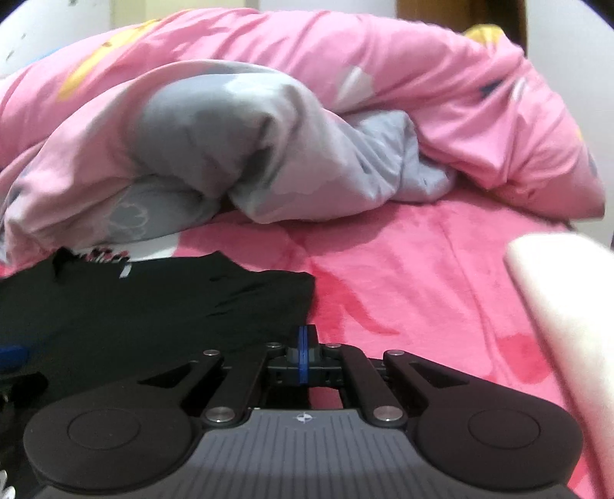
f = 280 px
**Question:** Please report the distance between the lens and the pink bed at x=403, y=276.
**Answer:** It's roughly 213 mm from the lens.

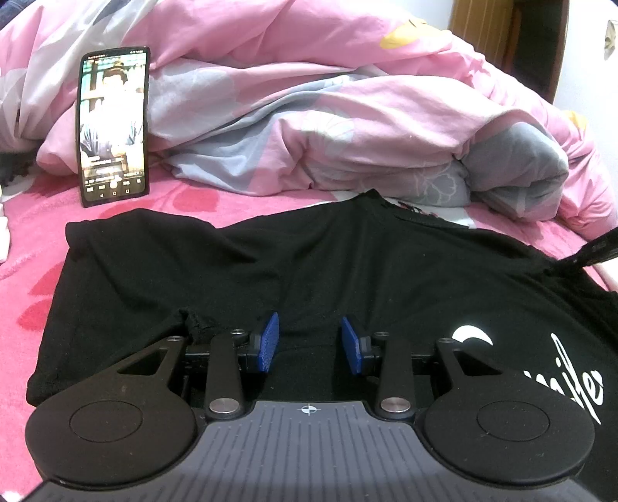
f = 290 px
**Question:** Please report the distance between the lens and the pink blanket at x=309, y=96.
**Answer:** It's roughly 248 mm from the lens.

